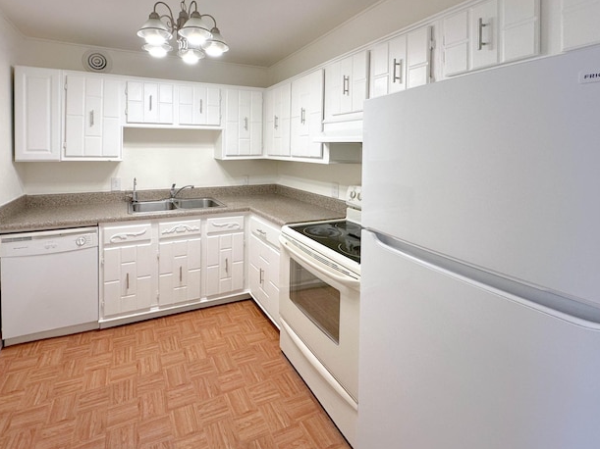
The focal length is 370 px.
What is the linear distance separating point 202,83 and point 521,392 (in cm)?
343

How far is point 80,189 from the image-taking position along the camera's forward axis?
3.38 meters

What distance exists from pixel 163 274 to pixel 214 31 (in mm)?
1948

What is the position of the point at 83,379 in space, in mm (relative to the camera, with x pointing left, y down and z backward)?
(1336, 962, -2279)

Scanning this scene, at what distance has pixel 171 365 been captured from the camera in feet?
8.03

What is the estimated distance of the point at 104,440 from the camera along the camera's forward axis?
1792 mm

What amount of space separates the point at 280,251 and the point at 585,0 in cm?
207

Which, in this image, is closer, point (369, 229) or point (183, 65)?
point (369, 229)

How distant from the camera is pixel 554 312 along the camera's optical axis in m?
0.72

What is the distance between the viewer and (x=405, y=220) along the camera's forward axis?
1111mm

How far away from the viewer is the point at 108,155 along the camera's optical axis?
315cm

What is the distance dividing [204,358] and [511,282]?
219 cm

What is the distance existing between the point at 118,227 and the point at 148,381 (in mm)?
1211

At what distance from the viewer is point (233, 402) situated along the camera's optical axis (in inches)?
81.9

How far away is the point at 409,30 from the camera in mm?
1806

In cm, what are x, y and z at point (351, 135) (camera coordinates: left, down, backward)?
(-30, -52, -215)

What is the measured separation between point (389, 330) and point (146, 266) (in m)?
2.38

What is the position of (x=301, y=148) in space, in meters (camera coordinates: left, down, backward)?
(-0.02, -0.62, -2.97)

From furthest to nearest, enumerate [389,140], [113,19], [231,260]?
[231,260] > [113,19] > [389,140]

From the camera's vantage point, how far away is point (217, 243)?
3267mm

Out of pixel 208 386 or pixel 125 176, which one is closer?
pixel 208 386

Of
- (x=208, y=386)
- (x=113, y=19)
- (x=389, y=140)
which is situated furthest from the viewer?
(x=113, y=19)

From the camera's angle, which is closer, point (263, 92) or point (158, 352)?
point (158, 352)
